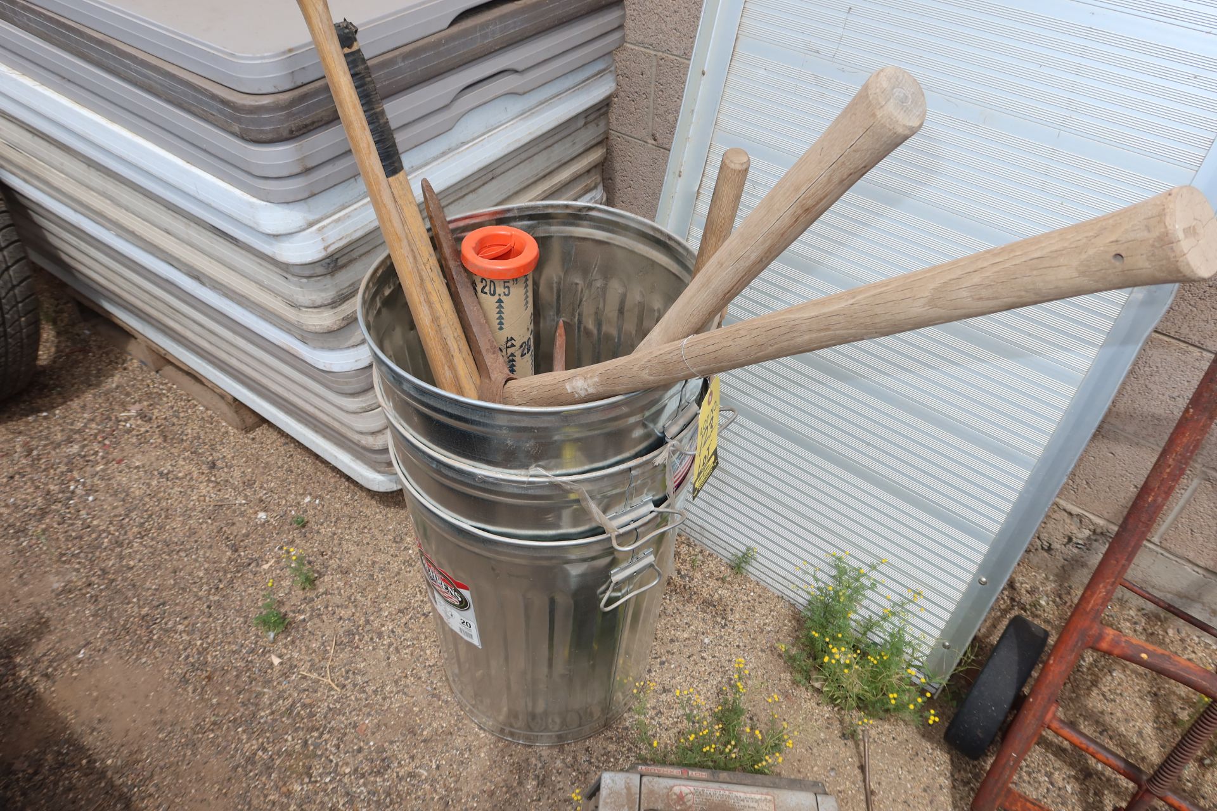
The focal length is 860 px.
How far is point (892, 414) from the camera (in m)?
1.32
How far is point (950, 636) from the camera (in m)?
1.42
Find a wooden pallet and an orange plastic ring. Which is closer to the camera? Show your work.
Wooden pallet: at (166, 366), depth ≈ 194.2 cm
Orange plastic ring: at (499, 252), depth ≈ 112.5 cm
Comparison: 112.5 < 194.2
Closer: orange plastic ring
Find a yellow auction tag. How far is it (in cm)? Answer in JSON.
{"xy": [706, 439], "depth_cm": 109.2}
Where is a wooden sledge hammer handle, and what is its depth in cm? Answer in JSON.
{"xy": [800, 198], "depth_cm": 76.3}
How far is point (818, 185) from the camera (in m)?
0.75
